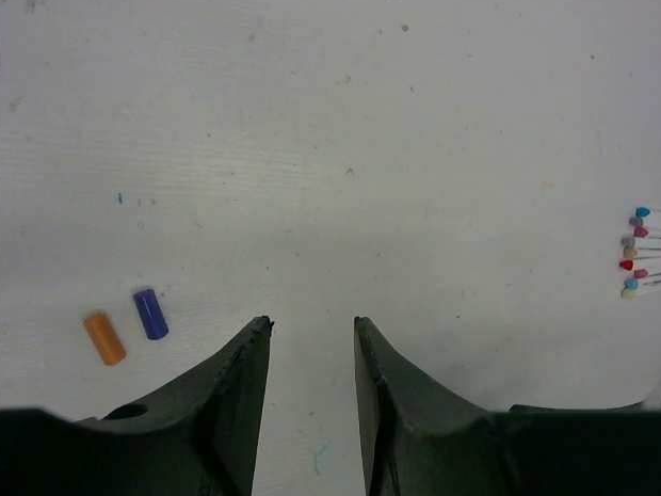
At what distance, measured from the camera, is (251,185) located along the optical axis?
28.5 cm

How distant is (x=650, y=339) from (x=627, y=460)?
653mm

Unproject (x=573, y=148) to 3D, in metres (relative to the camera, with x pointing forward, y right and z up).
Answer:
(0.432, 0.257, 0.105)

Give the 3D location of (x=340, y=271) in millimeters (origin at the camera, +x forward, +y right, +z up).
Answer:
(321, 8, -18)

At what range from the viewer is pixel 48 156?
0.767 ft

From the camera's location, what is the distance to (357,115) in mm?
316

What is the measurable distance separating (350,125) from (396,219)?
3.27 inches

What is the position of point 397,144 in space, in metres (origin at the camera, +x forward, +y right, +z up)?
(0.334, 0.054, 0.083)

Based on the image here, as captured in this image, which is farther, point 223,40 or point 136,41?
point 223,40

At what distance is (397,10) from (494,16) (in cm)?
10.7

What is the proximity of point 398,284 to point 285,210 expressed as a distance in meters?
0.115

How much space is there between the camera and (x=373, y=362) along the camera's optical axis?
10.0 centimetres

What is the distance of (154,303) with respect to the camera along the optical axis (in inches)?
10.19

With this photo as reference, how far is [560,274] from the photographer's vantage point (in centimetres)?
43.9

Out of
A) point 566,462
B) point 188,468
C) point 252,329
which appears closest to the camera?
point 566,462

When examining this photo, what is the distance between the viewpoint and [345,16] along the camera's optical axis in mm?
306

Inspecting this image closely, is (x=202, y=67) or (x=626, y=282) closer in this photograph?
(x=202, y=67)

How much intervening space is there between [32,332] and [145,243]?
0.078 m

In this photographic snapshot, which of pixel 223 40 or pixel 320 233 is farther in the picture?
pixel 320 233

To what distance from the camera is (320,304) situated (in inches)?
12.41

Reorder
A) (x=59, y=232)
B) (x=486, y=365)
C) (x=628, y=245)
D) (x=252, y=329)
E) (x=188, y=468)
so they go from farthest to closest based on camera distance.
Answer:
(x=628, y=245)
(x=486, y=365)
(x=59, y=232)
(x=252, y=329)
(x=188, y=468)

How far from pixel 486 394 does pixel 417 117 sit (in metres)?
0.272

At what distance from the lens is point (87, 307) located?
0.812 ft
